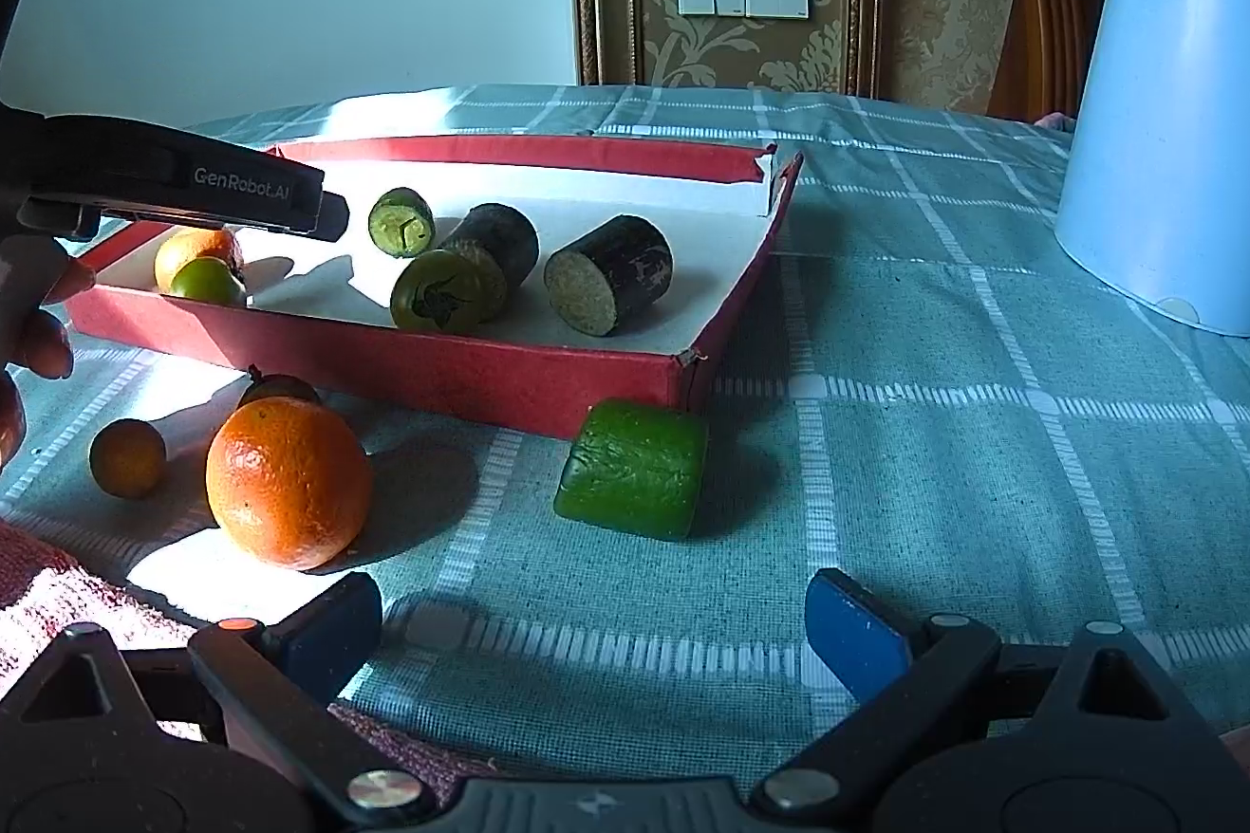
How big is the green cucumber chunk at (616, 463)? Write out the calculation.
True size ≈ 3.1 cm
Edge pixels: (569, 453), (701, 483)
Size in pixels = sqrt((701 - 569)^2 + (483 - 453)^2) = 135 px
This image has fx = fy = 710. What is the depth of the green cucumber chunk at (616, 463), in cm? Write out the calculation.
Distance = focal length * true size / size in pixels = 710 * 3.1 / 135 = 16.3 cm
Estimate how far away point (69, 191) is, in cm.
12.8
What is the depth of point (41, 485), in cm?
20.0
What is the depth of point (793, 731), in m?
0.13
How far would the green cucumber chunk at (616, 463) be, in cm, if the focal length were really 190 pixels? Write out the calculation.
Distance = focal length * true size / size in pixels = 190 * 3.1 / 135 = 4.4 cm
